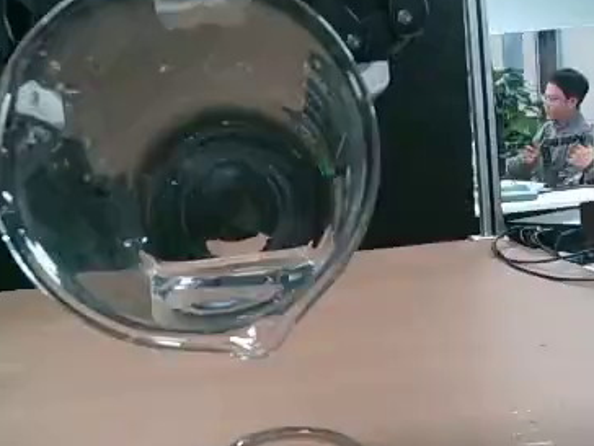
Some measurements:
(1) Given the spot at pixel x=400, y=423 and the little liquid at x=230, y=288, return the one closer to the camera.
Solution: The little liquid at x=230, y=288 is in front.
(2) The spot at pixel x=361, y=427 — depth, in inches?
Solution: Close to 19.5 inches.
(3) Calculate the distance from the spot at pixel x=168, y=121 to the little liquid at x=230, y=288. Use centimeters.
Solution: Approximately 5.7 centimeters.
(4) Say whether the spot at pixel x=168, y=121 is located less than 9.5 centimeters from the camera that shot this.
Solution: No
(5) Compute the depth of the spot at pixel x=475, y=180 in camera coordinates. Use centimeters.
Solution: It's 141.7 centimeters away.
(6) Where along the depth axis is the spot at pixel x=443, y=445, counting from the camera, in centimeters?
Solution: It's roughly 44.7 centimeters from the lens.
